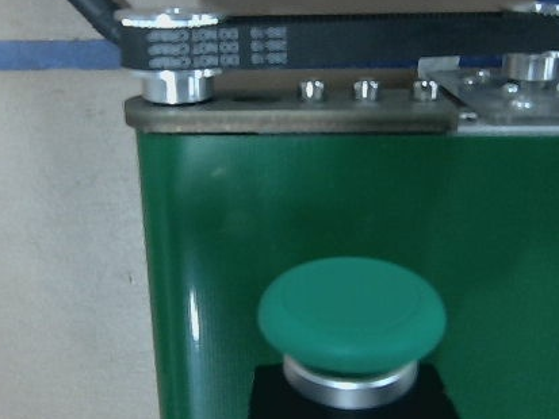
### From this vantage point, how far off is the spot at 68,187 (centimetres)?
Somewhere near 23.3 centimetres.

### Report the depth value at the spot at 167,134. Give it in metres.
The spot at 167,134 sits about 0.152 metres away.

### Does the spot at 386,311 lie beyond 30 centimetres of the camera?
nope

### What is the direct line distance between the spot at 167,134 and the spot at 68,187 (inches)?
Best guess: 3.8 inches.

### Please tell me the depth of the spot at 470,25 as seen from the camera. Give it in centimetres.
Looks like 16.5 centimetres.

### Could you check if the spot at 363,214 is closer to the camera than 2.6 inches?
nope

